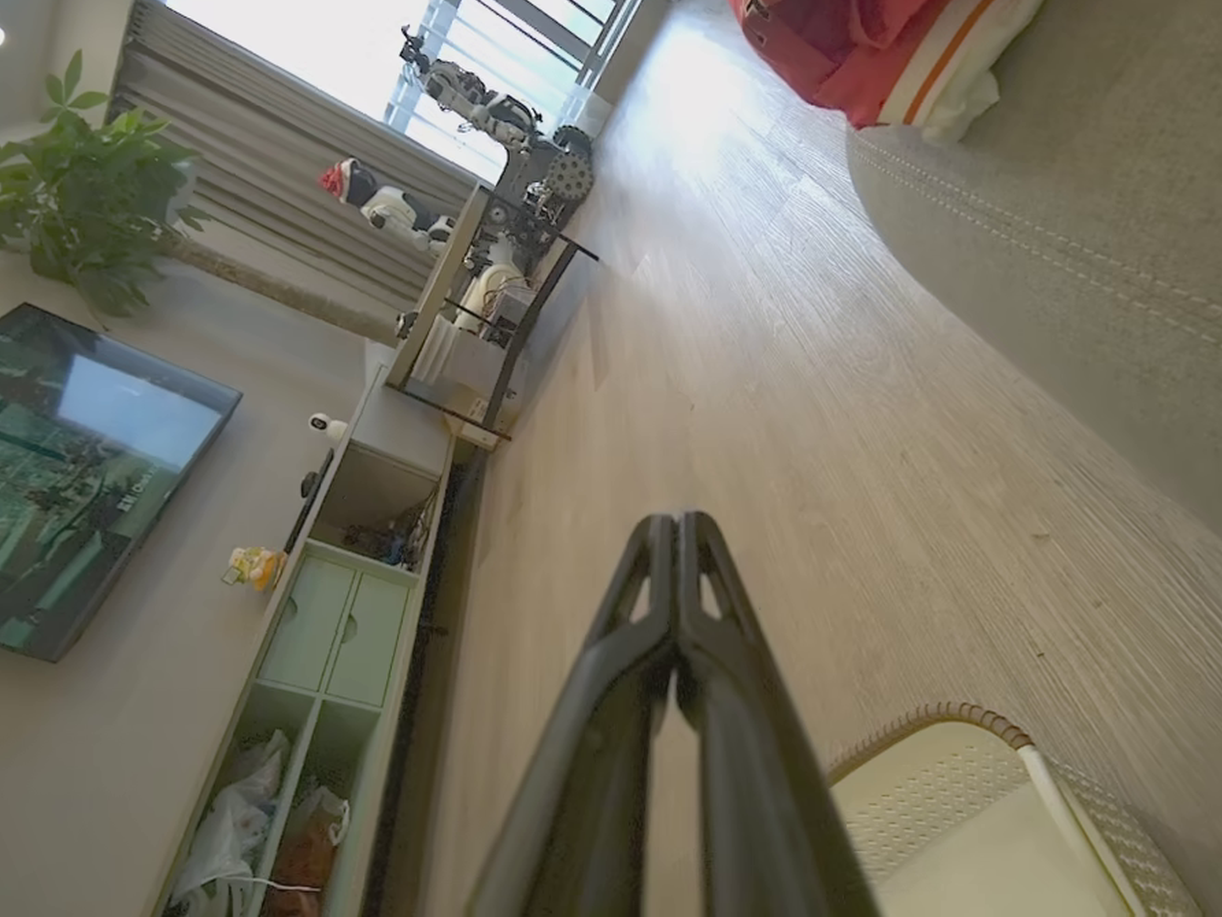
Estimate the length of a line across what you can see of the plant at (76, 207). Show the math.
Physical size ≈ 84.0 cm
Edges: (39, 274), (132, 109)
Size in pixels = sqrt((132 - 39)^2 + (274 - 109)^2) = 189 px
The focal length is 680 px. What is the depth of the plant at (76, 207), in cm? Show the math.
Distance = focal length * physical size / size in pixels = 680 * 84.0 / 189 = 302.2 cm
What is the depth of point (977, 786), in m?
0.417
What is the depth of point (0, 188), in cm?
285.0
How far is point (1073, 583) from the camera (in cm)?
53.1
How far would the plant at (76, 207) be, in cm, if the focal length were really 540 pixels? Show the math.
Distance = focal length * physical size / size in pixels = 540 * 84.0 / 189 = 240.0 cm
